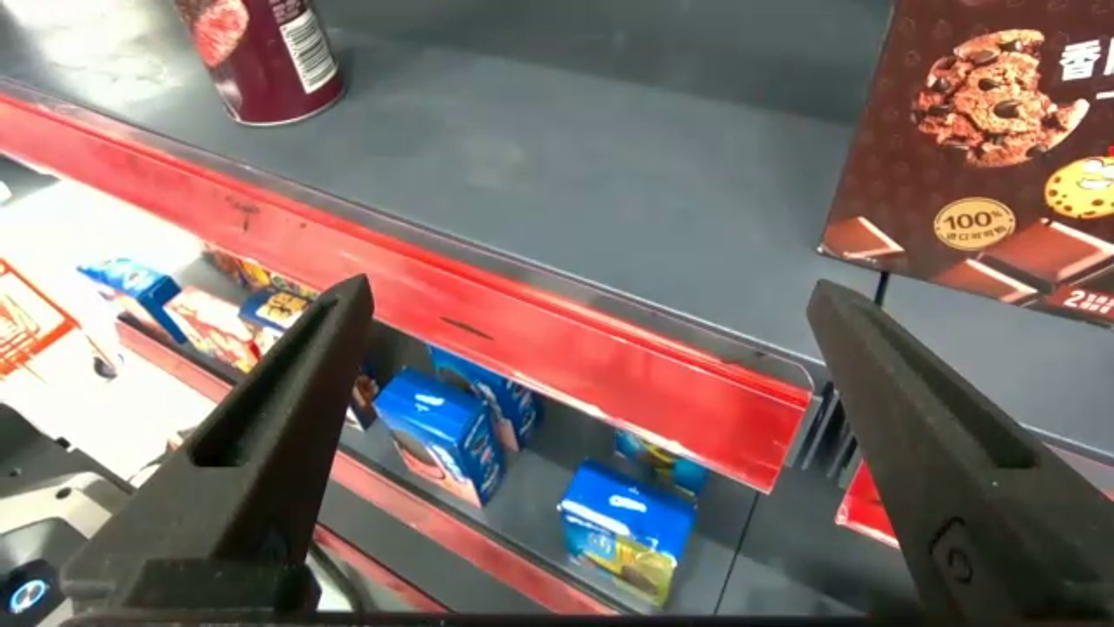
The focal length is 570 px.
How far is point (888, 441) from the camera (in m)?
0.09
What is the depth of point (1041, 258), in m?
0.17
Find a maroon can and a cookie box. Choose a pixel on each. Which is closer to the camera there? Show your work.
Maroon can: at (261, 40), depth ~ 27.2 cm
Cookie box: at (629, 521), depth ~ 43.3 cm
Compare the depths: 27.2 < 43.3
Answer: maroon can
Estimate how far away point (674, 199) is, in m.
0.23
